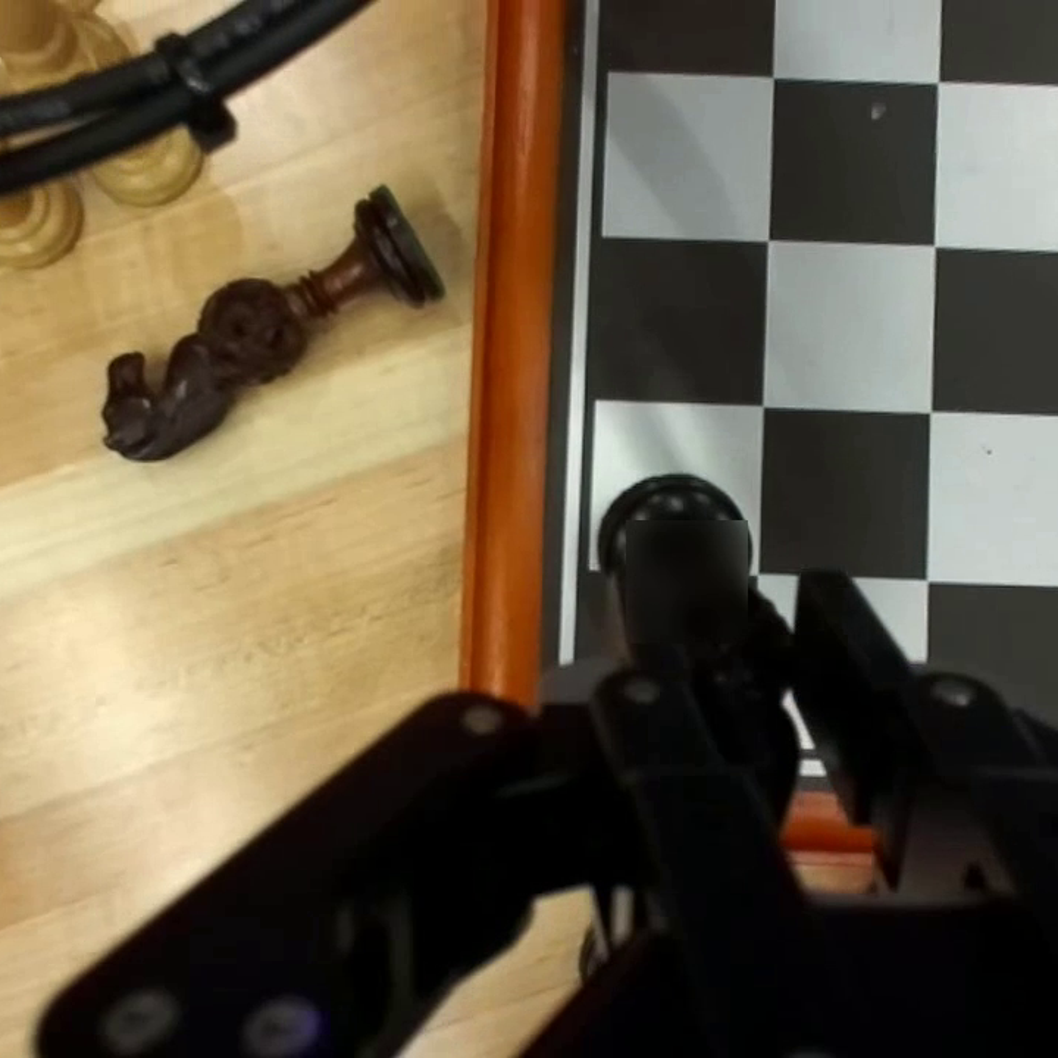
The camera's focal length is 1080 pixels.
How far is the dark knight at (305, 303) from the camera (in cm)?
26.3
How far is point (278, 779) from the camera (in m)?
0.274
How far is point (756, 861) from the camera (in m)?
0.090
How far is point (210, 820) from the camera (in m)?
0.274
